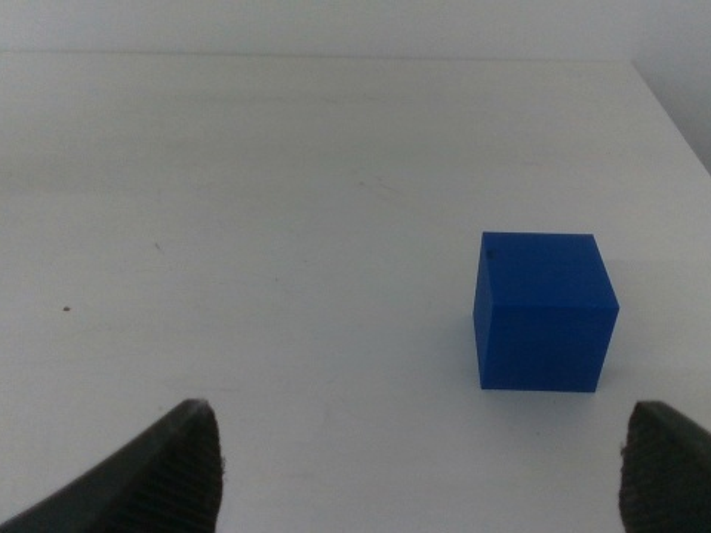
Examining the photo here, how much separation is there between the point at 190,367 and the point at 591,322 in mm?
181

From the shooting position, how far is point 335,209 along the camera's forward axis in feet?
1.36

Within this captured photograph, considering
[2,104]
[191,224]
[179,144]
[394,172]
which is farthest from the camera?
[2,104]

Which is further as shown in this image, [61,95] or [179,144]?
[61,95]

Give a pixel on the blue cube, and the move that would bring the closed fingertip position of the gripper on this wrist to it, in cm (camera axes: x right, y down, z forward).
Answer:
(542, 310), offset (6.3, -1.4, 14.9)

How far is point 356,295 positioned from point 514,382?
3.85 inches

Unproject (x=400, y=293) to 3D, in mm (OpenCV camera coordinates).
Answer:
(24, 15, 355)

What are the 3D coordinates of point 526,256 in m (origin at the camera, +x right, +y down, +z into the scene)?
(0.075, -0.004, 0.290)

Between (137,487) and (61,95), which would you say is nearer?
(137,487)

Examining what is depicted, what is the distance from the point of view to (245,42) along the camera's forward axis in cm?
60.2

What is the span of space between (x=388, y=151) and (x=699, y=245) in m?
0.21

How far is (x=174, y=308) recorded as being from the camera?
348 millimetres

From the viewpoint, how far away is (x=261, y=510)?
25.9cm

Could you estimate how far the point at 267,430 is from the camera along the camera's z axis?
0.29 m

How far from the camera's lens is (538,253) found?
0.956 ft

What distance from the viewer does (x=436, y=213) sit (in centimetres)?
41.3

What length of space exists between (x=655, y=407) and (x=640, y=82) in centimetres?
54.0

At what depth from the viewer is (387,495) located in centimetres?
26.2
